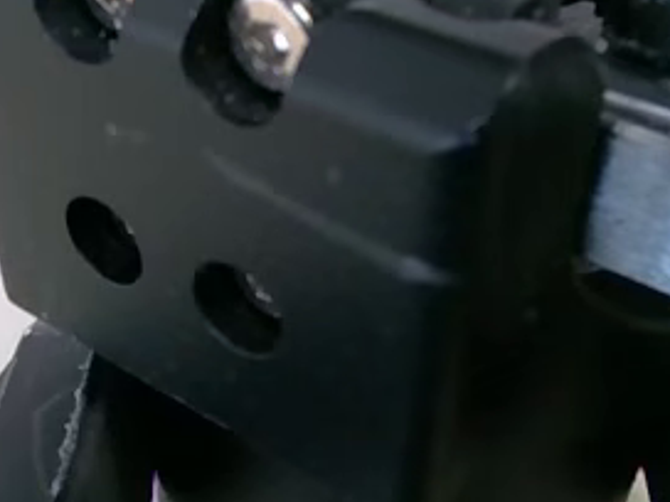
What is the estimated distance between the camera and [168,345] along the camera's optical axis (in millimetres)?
61

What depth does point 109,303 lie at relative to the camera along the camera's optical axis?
0.204ft

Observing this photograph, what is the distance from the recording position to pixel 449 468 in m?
0.06

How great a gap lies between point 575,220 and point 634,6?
13 millimetres

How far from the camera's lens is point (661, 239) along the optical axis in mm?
54

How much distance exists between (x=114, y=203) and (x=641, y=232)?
0.03 m

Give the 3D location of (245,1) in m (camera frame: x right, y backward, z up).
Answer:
(-0.005, -0.051, 0.013)

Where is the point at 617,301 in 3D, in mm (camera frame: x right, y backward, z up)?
(17, -60, -3)

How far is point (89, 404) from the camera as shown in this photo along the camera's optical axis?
2.68 inches

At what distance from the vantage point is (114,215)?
62 millimetres

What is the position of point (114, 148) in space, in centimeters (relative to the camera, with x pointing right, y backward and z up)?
(-1.3, -5.6, 0.6)

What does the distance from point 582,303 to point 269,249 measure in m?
0.02

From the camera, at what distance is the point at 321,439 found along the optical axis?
0.06 meters

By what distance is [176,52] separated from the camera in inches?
2.02

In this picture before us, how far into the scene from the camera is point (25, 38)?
0.06 m
